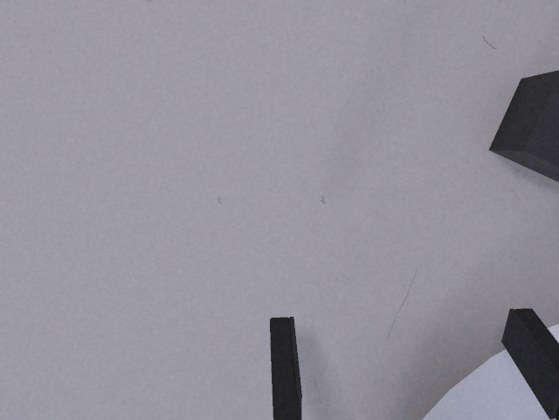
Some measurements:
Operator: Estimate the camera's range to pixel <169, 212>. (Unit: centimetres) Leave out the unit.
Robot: 15.5
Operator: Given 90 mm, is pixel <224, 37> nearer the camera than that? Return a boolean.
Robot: false
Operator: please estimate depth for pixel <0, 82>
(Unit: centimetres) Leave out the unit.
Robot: 14.6
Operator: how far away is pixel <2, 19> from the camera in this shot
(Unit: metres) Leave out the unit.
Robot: 0.144
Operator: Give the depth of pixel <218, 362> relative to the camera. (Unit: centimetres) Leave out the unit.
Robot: 16.3
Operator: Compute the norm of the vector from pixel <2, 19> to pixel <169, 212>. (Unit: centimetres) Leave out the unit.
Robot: 7.3
